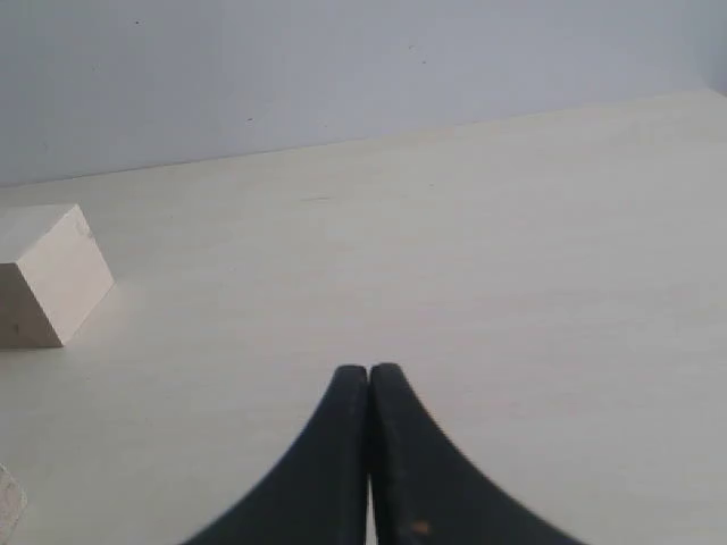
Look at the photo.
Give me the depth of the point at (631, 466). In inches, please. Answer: Around 11.5 in.
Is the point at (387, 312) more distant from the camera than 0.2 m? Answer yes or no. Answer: Yes.
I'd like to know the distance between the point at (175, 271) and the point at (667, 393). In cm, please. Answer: Roughly 37.8 cm in a straight line.
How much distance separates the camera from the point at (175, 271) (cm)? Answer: The camera is 48.5 cm from the point at (175, 271).
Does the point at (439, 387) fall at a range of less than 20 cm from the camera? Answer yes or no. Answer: No.
